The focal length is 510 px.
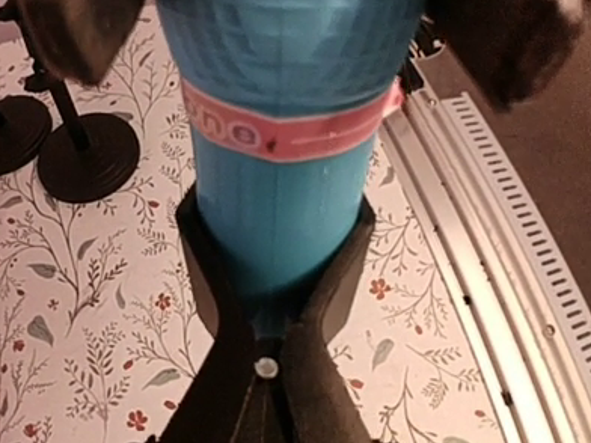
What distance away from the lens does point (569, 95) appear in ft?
1.876

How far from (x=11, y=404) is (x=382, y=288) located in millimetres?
333

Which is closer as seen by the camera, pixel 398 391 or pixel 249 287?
pixel 249 287

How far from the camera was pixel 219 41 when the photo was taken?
0.060 meters

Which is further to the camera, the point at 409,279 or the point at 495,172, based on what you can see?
the point at 495,172

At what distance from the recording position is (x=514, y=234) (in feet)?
1.527

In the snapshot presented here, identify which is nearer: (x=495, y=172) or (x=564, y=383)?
(x=564, y=383)

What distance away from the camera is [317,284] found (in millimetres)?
106

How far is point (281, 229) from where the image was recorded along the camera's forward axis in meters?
0.093

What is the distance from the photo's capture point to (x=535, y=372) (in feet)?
1.291

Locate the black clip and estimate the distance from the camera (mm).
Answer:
(264,424), 83 mm

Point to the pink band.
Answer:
(296, 131)

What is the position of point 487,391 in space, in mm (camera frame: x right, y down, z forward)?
(159, 139, 387)

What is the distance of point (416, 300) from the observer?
0.430 meters

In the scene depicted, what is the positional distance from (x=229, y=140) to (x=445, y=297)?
0.388 meters

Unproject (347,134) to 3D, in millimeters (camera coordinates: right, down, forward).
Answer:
(8, -13, 76)

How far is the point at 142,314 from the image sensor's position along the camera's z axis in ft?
1.372

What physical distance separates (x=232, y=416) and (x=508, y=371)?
0.378 meters

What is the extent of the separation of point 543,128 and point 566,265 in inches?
6.92
